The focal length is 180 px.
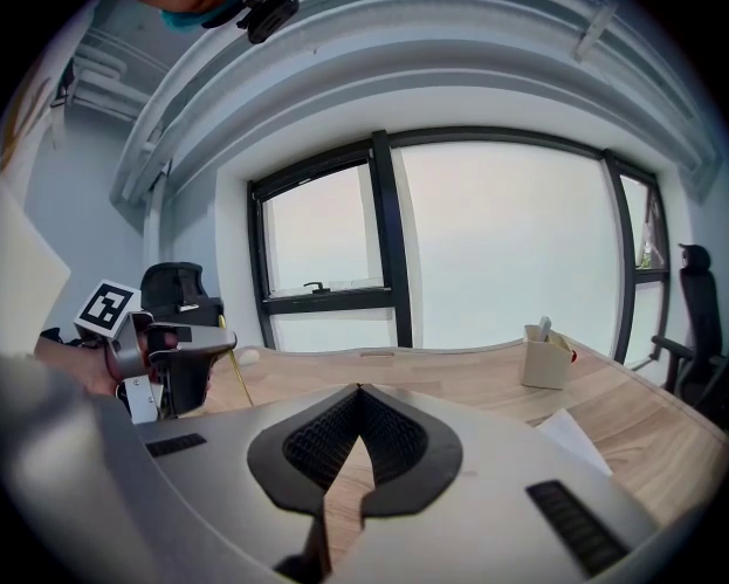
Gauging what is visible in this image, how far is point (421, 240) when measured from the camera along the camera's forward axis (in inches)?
33.59

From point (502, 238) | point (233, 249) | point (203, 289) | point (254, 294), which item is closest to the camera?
point (203, 289)

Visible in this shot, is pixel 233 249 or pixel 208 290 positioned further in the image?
pixel 233 249

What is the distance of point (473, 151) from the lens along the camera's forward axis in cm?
72.3

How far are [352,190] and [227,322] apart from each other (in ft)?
3.23

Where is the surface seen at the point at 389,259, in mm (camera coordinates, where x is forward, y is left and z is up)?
(821, -115, 154)

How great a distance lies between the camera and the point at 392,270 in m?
0.81

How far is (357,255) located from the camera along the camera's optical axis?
0.94m

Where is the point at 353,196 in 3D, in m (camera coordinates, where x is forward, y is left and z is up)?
(0.898, 0.058, 0.523)

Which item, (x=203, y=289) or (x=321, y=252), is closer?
(x=203, y=289)

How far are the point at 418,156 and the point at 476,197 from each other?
379mm

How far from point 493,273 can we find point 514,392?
2.258 feet

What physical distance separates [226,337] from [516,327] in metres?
1.16

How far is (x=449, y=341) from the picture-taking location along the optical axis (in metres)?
0.87

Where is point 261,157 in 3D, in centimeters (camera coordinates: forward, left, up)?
(77.7, 57.8, 75.8)

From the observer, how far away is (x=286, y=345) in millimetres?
1099

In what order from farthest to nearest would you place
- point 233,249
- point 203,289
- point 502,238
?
1. point 233,249
2. point 502,238
3. point 203,289

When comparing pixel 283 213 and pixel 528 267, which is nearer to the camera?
pixel 528 267

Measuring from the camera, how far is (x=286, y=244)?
103.2 cm

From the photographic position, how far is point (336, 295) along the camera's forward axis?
931 millimetres

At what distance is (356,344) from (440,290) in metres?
0.54

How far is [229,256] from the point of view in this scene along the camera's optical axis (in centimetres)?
85.2

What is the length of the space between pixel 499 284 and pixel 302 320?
111.9 centimetres
